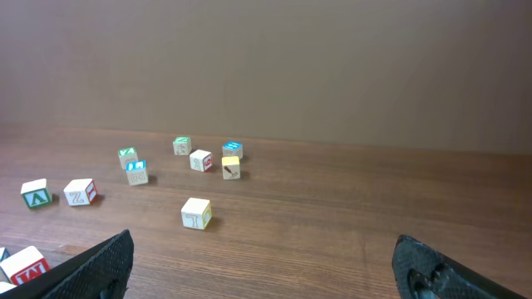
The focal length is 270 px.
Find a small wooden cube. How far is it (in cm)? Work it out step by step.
Location: (36, 194)
Opposite edges: (31, 181), (39, 207)
Size in pixels = √((39 − 31)² + (207 − 181)²) = 27 px
True size ≈ 4.3 cm
Depth = focal length × true size ÷ size in pixels = 270 × 4.3 ÷ 27 = 43.0 cm
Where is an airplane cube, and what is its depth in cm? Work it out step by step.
Location: (200, 157)
Opposite edges: (200, 149), (202, 171)
Size in pixels = √((202 − 200)² + (171 − 149)²) = 22 px
True size ≈ 4.1 cm
Depth = focal length × true size ÷ size in pixels = 270 × 4.1 ÷ 22 = 50.3 cm
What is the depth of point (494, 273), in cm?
30.0
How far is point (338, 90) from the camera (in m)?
0.571
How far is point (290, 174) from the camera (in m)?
0.495
